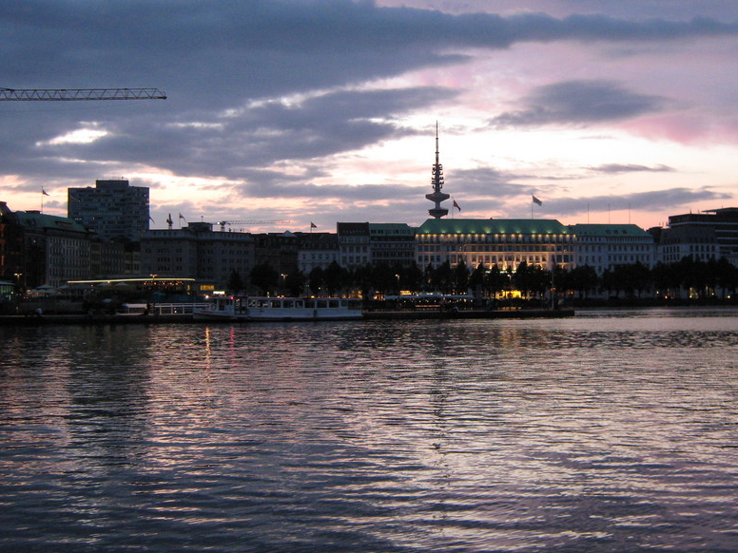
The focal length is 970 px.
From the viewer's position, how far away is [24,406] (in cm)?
3740

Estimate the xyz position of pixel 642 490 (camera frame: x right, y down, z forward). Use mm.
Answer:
(5822, 4570, 20469)

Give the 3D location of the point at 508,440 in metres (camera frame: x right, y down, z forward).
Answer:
(3.94, 4.64, 27.26)

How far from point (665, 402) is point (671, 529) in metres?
19.9

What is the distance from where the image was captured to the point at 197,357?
226 ft

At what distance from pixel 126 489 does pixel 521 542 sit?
9.29 m

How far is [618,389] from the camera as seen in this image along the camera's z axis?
41372 mm

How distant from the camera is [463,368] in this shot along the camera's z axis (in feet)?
180

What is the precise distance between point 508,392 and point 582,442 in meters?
13.6

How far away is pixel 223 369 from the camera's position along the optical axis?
56.8 meters

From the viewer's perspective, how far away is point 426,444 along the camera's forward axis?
26738mm

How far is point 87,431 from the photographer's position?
30244 millimetres

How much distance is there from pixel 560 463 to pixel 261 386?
23.2m

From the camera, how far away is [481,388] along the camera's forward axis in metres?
42.7

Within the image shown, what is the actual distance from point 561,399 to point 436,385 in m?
8.04

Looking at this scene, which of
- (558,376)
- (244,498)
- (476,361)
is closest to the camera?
(244,498)

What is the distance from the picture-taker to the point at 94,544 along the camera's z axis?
17184mm

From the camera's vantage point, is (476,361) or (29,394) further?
(476,361)

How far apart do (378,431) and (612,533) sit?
12.6 m

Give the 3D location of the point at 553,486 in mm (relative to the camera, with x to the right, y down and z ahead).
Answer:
(4009, 4570, 21004)

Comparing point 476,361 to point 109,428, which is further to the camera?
point 476,361

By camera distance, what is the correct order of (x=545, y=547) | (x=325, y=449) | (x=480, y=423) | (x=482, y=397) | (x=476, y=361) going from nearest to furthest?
(x=545, y=547) < (x=325, y=449) < (x=480, y=423) < (x=482, y=397) < (x=476, y=361)

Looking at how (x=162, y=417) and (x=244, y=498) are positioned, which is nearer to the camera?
(x=244, y=498)
